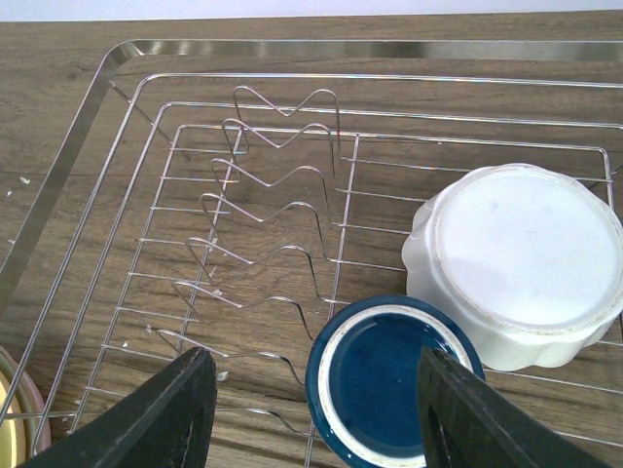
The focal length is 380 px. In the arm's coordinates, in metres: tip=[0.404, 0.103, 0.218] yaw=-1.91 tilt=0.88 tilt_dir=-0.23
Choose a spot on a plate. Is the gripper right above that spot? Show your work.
Plate: at (364, 356)
Spot straight below the gripper: (339, 389)
Gap right in the image ≈ 0.012 m
Gap up in the image ≈ 0.015 m
Image right, in the arm's axes = (cos(yaw), sin(yaw)) = (cos(-1.91), sin(-1.91)) = (-0.333, -0.943)
Image up, in the arm's axes = (-sin(yaw), cos(yaw)) = (0.943, -0.333)
Move = gap right * image right + gap up * image up = 0.012 * (-0.333, -0.943) + 0.015 * (0.943, -0.333) = (0.010, -0.016) m
Target = tip + move = (0.404, 0.103) + (0.010, -0.016) = (0.414, 0.087) m
Length of the move = sqrt(0.010^2 + (-0.016)^2) = 0.019 m
Lined up (within 0.02 m)? 0.019 < 0.02, so yes
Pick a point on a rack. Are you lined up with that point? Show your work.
Rack: at (265, 202)
Spot straight below the gripper: (339, 389)
Gap right in the image ≈ -0.072 m
Gap up in the image ≈ 0.164 m
Image right, in the arm's axes = (cos(yaw), sin(yaw)) = (cos(-1.91), sin(-1.91)) = (-0.333, -0.943)
Image up, in the arm's axes = (-sin(yaw), cos(yaw)) = (0.943, -0.333)
Move = gap right * image right + gap up * image up = -0.072 * (-0.333, -0.943) + 0.164 * (0.943, -0.333) = (0.179, 0.013) m
Target = tip + move = (0.404, 0.103) + (0.179, 0.013) = (0.583, 0.116) m
Length of the move = sqrt(0.179^2 + 0.013^2) = 0.179 m
Lined up (within 0.02 m)? 0.179 >= 0.02, so no
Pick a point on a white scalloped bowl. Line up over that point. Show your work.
White scalloped bowl: at (513, 251)
Spot straight below the gripper: (339, 389)
Gap right in the image ≈ 0.106 m
Gap up in the image ≈ 0.081 m
Image right, in the arm's axes = (cos(yaw), sin(yaw)) = (cos(-1.91), sin(-1.91)) = (-0.333, -0.943)
Image up, in the arm's axes = (-sin(yaw), cos(yaw)) = (0.943, -0.333)
Move = gap right * image right + gap up * image up = 0.106 * (-0.333, -0.943) + 0.081 * (0.943, -0.333) = (0.041, -0.127) m
Target = tip + move = (0.404, 0.103) + (0.041, -0.127) = (0.445, -0.024) m
Length of the move = sqrt(0.041^2 + (-0.127)^2) = 0.133 m
Lined up to begin with (within 0.02 m)? 0.133 >= 0.02, so no
